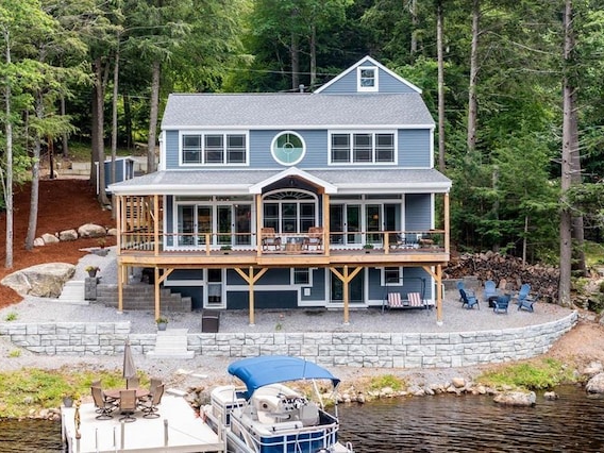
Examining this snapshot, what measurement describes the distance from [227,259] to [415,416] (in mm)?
8824

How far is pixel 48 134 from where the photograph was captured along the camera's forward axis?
3461 centimetres

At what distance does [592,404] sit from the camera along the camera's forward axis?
76.0 ft

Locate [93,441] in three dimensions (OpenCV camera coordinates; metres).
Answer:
(-4.39, 4.52, 17.21)

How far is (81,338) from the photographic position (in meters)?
25.4

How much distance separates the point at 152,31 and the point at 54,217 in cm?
987

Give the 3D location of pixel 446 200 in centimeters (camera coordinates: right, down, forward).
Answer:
(490, -89, 2801)

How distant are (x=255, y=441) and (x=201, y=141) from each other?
15.7m

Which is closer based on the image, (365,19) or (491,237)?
(491,237)

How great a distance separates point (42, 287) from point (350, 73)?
14522 millimetres

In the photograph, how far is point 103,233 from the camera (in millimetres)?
37470

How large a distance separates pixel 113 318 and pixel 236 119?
8756mm

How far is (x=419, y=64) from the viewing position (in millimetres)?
41282

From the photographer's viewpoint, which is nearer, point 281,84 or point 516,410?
point 516,410

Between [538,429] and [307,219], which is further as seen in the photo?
[307,219]

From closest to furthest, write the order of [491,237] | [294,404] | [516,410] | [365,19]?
[294,404], [516,410], [491,237], [365,19]

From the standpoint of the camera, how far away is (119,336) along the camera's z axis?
25583 millimetres

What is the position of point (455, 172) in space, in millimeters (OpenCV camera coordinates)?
(6866, -2400, 36792)

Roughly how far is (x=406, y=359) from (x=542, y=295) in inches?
380

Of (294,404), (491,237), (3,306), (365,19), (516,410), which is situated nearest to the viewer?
(294,404)

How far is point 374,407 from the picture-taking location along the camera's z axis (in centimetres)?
2268

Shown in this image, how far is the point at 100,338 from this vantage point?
25483 millimetres

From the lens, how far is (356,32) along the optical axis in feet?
169
